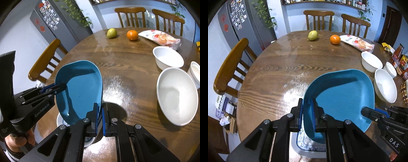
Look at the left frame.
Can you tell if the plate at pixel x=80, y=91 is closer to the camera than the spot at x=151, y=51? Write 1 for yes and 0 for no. 1
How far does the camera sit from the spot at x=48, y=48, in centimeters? around 47.4 centimeters
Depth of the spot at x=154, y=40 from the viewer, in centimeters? around 23.6 centimeters
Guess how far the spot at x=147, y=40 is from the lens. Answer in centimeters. around 28.3 centimeters
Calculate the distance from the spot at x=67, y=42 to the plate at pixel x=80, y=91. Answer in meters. around 1.324 meters
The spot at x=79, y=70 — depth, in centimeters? around 14.8 centimeters
